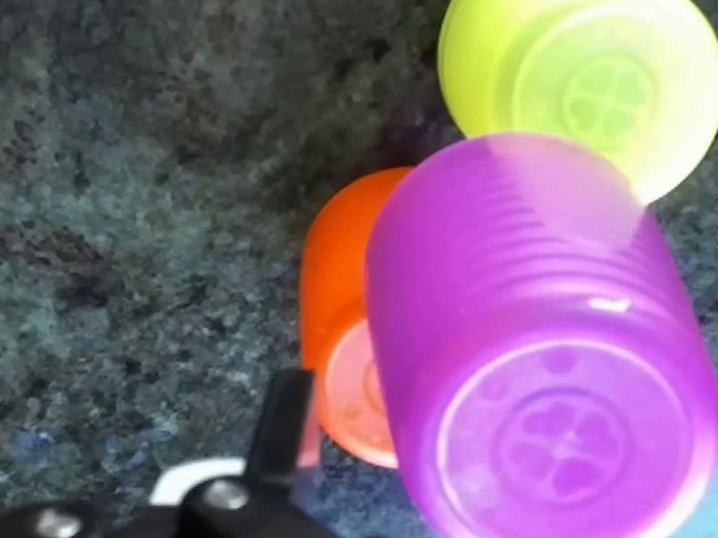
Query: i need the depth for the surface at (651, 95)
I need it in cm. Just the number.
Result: 22.2
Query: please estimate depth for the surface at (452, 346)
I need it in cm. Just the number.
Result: 15.8
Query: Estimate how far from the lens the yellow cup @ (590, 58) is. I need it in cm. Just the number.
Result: 22.0
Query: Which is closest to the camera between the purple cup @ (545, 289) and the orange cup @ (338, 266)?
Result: purple cup
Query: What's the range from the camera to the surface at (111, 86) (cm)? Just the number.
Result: 31.1
